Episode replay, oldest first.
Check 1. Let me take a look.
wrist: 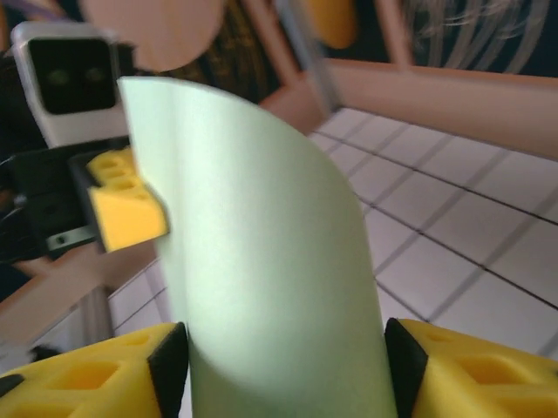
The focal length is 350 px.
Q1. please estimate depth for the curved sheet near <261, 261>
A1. about 7.3 cm

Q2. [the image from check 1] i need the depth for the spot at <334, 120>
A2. about 82.1 cm

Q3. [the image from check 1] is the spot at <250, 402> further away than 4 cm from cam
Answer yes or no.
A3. yes

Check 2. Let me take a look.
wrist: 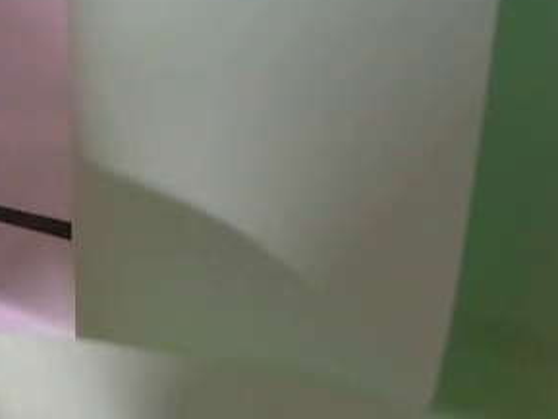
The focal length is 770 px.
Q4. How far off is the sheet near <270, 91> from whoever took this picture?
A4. about 10.9 cm

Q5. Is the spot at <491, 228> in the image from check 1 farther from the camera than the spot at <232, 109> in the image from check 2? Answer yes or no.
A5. yes

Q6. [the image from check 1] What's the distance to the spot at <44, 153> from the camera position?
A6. about 19.2 cm

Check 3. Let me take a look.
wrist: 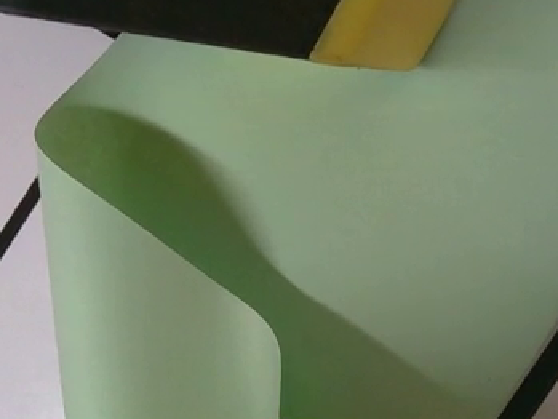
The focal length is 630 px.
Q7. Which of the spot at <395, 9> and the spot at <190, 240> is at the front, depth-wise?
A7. the spot at <395, 9>

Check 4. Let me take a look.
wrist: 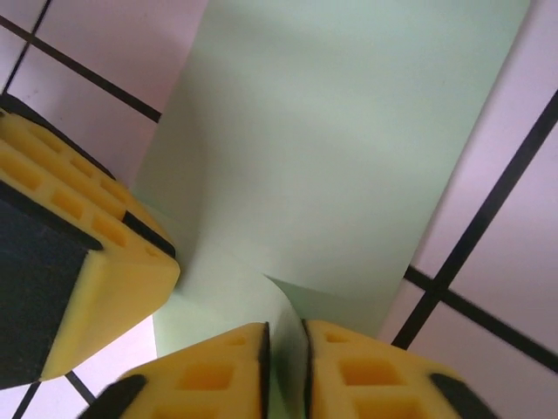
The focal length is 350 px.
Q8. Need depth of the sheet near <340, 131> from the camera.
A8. about 10.3 cm

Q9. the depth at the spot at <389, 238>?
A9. about 9.5 cm

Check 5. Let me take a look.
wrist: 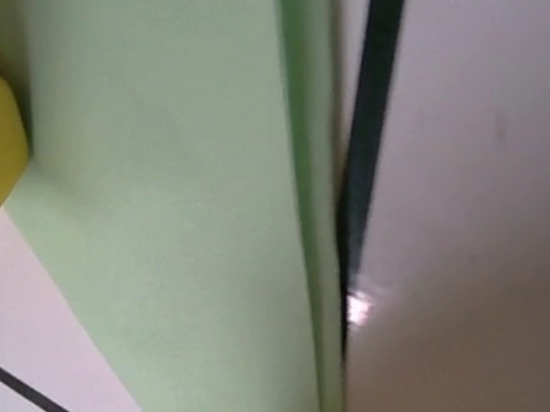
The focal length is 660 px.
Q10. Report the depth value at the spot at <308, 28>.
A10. about 7.0 cm

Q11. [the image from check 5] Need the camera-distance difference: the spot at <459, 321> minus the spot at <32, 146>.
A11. about -3.4 cm

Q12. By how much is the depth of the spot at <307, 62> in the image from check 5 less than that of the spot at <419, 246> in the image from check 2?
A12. 2.3 cm

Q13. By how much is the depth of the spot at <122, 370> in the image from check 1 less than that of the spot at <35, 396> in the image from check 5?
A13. 5.8 cm

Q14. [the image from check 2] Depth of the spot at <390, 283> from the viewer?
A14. about 9.8 cm

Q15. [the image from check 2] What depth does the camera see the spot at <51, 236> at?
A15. about 16.1 cm

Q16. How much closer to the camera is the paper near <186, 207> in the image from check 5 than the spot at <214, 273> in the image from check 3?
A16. 2.8 cm

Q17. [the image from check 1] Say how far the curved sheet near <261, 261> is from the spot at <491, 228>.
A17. about 47.7 cm

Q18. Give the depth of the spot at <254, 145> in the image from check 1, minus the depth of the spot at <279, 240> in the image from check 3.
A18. -3.6 cm

